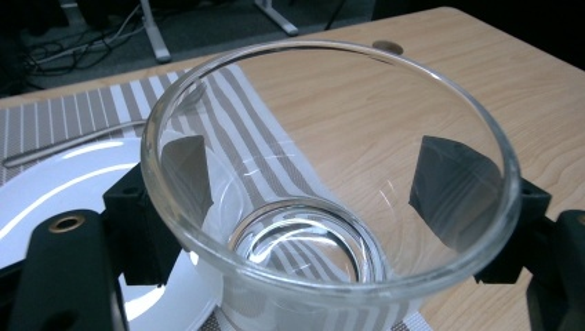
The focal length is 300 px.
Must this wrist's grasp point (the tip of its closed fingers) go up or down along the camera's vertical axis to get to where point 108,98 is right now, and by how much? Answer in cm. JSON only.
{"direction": "up", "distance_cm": 7.2}

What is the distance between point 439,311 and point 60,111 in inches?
16.01

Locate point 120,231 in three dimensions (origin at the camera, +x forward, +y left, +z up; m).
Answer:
(0.075, 0.044, -0.017)

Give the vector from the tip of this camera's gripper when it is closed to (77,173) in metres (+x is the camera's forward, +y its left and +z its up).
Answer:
(0.152, 0.192, -0.011)

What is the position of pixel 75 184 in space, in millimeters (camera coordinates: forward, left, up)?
(256, 187, -16)

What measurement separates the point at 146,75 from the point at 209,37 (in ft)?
5.47

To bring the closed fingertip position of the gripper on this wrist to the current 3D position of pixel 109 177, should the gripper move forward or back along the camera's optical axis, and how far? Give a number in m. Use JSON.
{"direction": "forward", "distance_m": 0.157}

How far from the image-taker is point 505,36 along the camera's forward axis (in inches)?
20.96

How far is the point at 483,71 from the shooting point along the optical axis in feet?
1.47

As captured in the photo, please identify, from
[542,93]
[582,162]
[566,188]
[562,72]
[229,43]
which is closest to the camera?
[566,188]

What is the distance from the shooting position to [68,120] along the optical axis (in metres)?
0.31

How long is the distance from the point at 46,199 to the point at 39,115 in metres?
0.12

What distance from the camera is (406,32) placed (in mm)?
512

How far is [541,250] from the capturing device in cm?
7.2

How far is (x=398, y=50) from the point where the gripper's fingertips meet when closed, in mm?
434

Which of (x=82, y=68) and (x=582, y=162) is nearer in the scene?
(x=582, y=162)

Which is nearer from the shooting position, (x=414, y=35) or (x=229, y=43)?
(x=414, y=35)

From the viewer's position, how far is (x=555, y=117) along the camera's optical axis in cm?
38.4

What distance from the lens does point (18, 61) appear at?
152.3 centimetres

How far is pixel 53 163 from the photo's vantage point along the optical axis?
252 millimetres

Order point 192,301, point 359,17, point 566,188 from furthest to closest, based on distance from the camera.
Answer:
point 359,17
point 566,188
point 192,301

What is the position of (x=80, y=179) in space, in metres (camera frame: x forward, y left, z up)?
(0.259, 0.185, -0.012)

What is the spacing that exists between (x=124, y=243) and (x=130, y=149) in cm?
22.9

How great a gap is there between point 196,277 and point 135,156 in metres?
0.13

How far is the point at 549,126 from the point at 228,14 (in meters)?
2.12

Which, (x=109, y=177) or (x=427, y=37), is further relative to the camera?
(x=427, y=37)

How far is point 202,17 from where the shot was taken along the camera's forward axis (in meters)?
2.03
